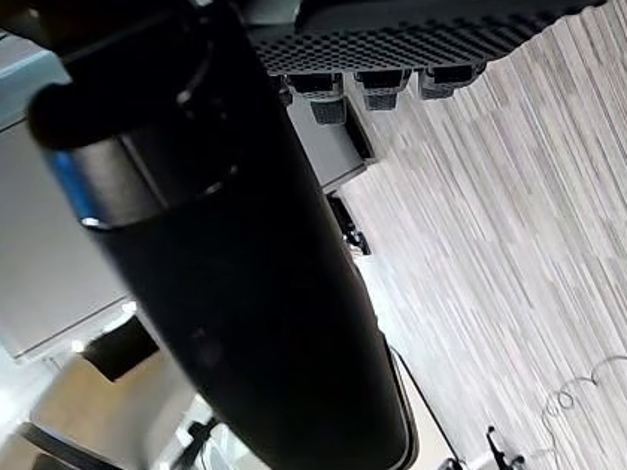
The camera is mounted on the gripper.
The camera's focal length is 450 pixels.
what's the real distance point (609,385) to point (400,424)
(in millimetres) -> 1470mm.
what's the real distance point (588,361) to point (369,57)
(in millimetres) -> 1488mm.
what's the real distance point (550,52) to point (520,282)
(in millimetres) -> 781mm.
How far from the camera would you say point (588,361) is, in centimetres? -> 127.1cm.
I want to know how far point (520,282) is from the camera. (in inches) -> 55.6in.
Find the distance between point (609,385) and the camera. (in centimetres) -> 123.4cm.
